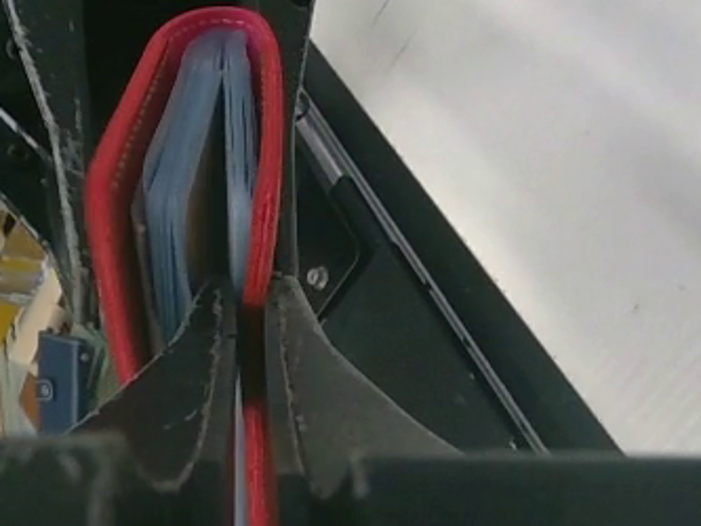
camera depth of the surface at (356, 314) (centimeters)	47.2
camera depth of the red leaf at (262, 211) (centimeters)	13.7
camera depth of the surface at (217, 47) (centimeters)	14.3
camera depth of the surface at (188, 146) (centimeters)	14.0
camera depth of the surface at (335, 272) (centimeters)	48.8
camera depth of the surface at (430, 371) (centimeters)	42.4
